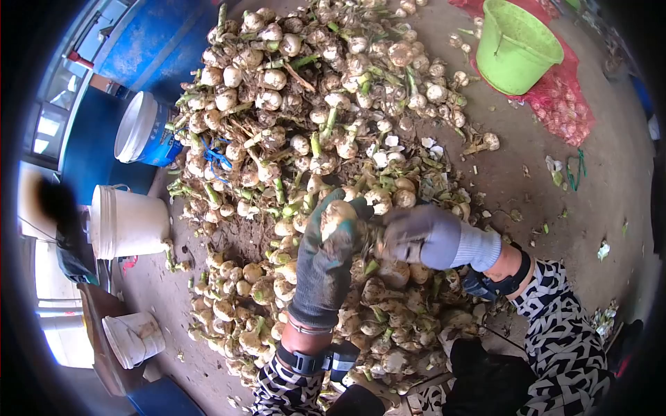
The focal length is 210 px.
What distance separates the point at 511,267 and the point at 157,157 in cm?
104.6

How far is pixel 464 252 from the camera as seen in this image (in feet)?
0.69

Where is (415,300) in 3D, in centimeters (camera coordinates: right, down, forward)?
(13.4, 17.8, 35.2)

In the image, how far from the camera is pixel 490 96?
0.49 m

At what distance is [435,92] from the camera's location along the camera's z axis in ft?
1.47

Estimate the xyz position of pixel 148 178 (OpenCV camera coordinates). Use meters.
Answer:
(-0.991, -0.134, 0.743)

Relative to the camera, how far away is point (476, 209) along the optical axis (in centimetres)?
48.6

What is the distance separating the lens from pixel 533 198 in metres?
0.45

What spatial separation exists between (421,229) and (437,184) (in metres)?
0.31

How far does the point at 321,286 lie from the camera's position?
0.22 m

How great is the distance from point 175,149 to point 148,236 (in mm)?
391

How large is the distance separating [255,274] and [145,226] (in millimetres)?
584

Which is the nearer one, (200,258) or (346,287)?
(346,287)

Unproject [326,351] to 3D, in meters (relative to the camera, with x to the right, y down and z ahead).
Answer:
(-0.022, 0.200, 0.241)

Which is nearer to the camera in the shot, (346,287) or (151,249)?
(346,287)

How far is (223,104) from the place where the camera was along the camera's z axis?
0.38 metres

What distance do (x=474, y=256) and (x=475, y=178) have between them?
0.38m

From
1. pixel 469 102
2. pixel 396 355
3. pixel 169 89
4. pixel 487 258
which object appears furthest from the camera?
pixel 169 89

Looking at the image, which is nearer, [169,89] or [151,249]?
[169,89]

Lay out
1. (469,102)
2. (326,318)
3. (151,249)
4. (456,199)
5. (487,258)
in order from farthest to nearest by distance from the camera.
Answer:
(151,249) > (469,102) > (456,199) > (326,318) > (487,258)

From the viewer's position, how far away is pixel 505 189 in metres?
0.48

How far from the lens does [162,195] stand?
73.8 cm

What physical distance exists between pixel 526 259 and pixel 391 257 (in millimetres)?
204
